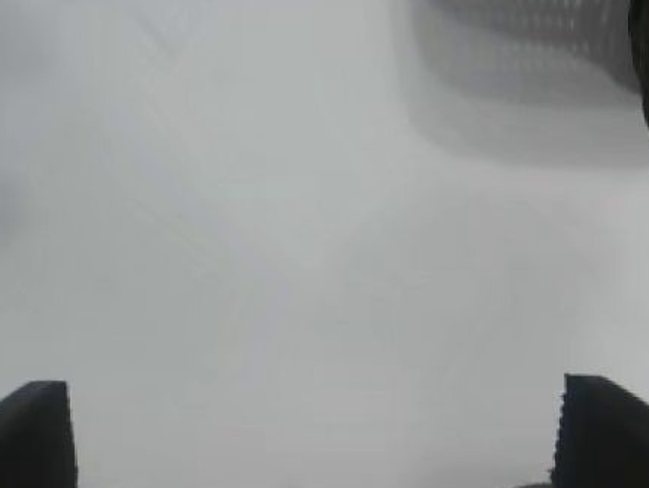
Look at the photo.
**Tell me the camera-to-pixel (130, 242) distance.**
354 millimeters

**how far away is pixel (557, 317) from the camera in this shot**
359 millimeters

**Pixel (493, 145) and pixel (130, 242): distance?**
173 millimeters

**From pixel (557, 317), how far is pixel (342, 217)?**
110 millimeters

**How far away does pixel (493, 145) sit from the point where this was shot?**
356 millimeters

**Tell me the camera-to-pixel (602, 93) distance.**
355 millimeters

